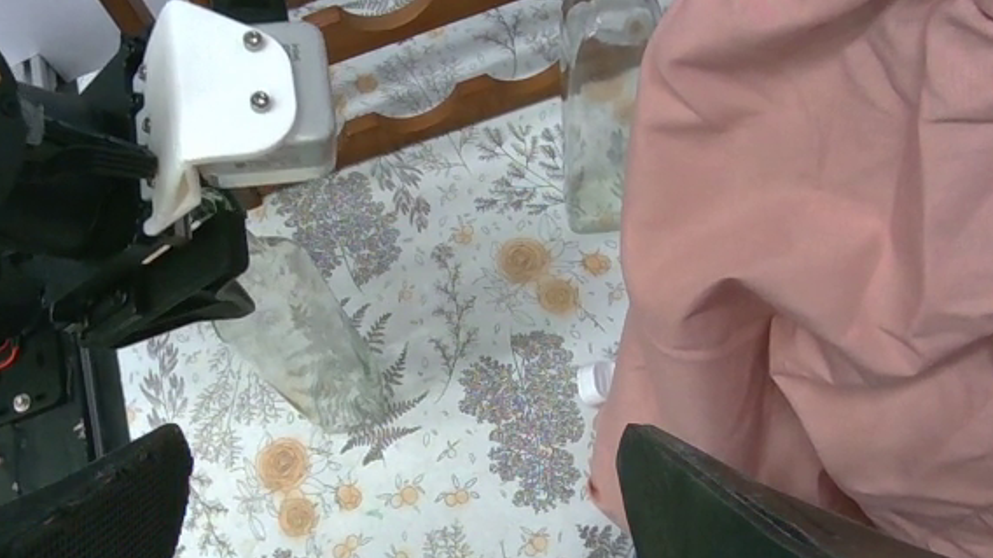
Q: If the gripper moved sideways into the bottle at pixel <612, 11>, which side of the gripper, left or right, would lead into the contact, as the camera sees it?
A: right
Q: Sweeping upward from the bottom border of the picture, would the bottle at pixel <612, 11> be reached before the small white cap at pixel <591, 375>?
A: no
